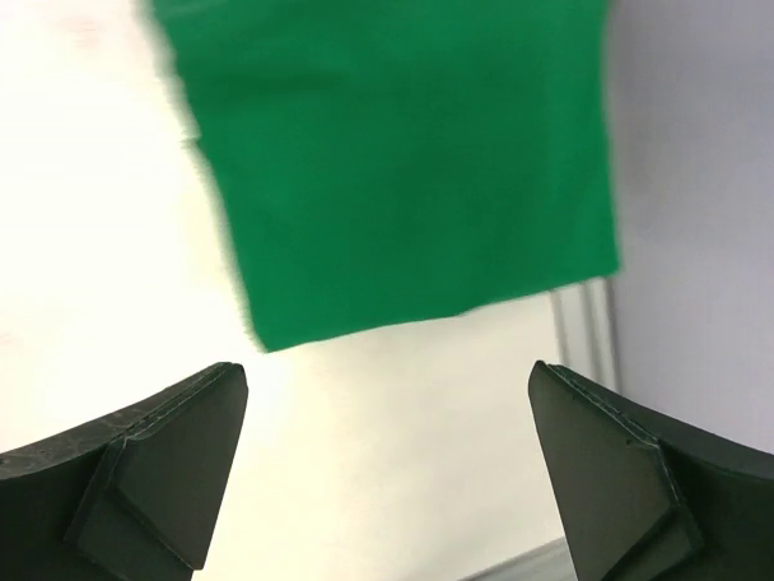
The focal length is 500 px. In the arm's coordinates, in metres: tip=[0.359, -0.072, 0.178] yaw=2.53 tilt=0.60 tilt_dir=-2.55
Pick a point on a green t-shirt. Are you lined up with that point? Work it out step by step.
Green t-shirt: at (406, 153)
Spot straight below the gripper: (320, 260)
Offset right in the image ≈ 0.048 m
Offset up in the image ≈ 0.058 m
Image right, in the arm's axes = (cos(yaw), sin(yaw)) = (cos(2.53), sin(2.53)) = (-0.819, 0.574)
Image up, in the arm's axes = (-sin(yaw), cos(yaw)) = (-0.574, -0.819)
Move = offset right · image right + offset up · image up = 0.048 · (-0.819, 0.574) + 0.058 · (-0.574, -0.819) = (-0.073, -0.020) m
New position = tip + move = (0.359, -0.072) + (-0.073, -0.020) = (0.286, -0.092) m
Length of the move = √((-0.073)² + (-0.020)²) = 0.076 m
Lined up (within 0.02 m)? 0.076 ≥ 0.02, so no
